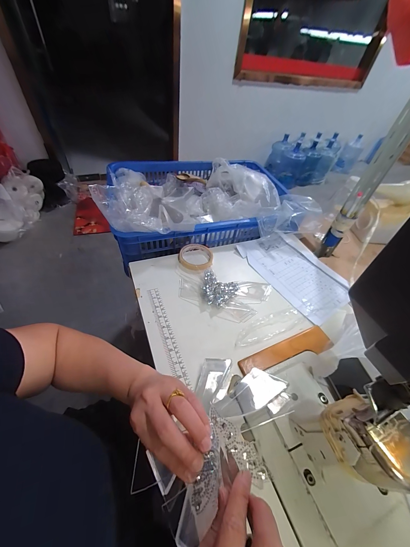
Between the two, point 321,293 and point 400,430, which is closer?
point 400,430

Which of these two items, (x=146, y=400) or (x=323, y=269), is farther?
(x=323, y=269)

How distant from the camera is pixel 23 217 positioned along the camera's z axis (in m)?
1.498

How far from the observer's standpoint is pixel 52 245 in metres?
1.550

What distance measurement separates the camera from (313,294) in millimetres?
551

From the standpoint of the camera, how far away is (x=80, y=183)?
1979 millimetres

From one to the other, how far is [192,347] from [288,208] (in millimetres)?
486

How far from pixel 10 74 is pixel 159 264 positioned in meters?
1.873

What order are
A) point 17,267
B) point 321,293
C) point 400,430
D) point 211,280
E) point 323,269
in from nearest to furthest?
1. point 400,430
2. point 211,280
3. point 321,293
4. point 323,269
5. point 17,267

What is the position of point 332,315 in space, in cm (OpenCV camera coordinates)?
(30.2, 10.0, 51.6)

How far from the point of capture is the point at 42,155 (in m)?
1.783

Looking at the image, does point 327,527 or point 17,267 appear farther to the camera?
point 17,267

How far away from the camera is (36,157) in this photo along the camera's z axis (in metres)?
1.783

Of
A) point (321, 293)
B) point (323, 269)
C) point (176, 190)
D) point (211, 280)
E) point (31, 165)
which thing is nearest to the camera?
point (211, 280)

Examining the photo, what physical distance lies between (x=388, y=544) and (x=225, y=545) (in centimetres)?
27.3

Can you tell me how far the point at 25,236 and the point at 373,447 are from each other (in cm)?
197.9

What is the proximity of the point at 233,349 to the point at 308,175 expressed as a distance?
266.4 centimetres

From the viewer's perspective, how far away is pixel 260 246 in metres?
0.652

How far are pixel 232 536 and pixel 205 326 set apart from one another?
305 millimetres

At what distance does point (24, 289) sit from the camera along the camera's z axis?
1.394 meters

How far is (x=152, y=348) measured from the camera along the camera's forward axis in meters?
0.414

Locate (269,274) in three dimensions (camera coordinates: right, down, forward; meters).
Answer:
(0.171, 0.004, 0.581)

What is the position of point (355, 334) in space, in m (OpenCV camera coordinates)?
(0.235, 0.096, 0.340)
